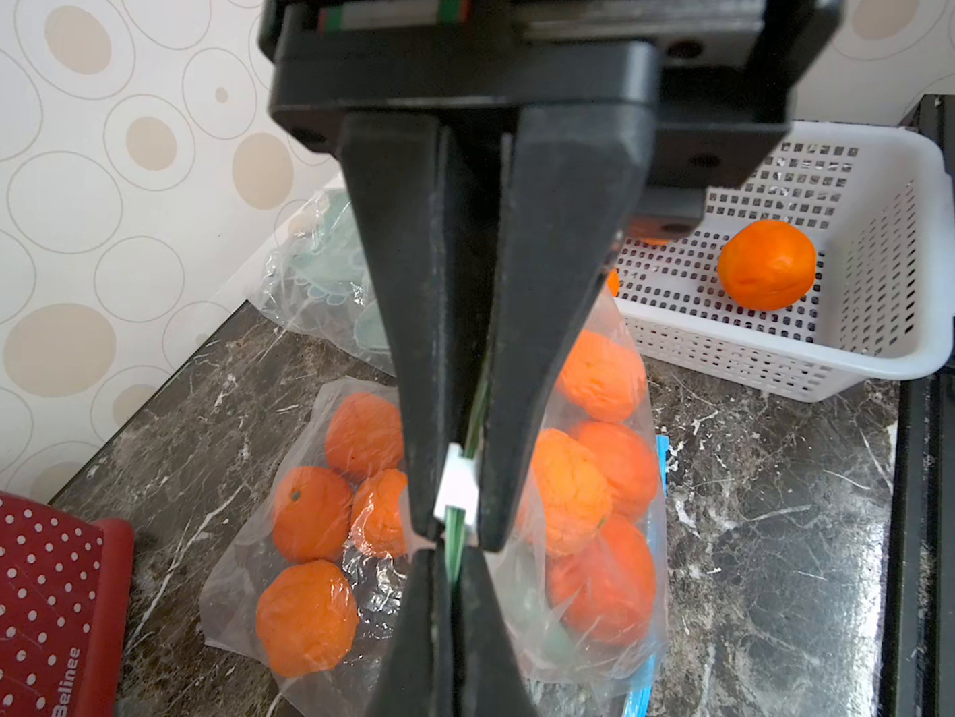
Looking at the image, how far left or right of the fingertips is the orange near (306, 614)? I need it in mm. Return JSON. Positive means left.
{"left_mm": 99}
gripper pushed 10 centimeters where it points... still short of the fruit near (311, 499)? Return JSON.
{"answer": true}
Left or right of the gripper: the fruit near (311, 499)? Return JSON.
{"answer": "left"}
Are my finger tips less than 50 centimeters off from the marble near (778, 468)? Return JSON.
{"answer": true}
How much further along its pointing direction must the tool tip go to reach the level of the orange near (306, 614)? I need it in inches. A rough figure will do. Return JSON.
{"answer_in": 5}
